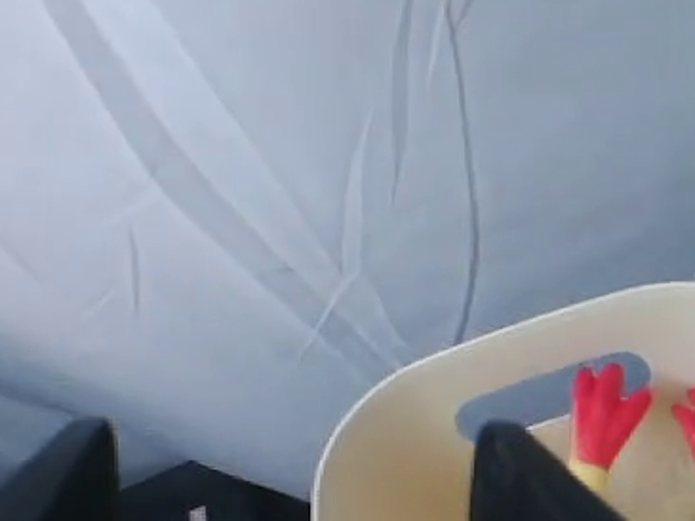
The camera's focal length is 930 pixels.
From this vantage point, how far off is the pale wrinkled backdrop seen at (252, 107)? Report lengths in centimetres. That's 44.3 centimetres.
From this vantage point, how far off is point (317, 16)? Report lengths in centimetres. That's 41.6 centimetres.
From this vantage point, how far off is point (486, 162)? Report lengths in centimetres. That's 48.4 centimetres.
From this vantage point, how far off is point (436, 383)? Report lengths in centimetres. That's 35.0 centimetres.
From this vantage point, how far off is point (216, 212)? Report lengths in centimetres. That's 48.5 centimetres.
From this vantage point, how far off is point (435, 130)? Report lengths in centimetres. That's 46.6 centimetres.
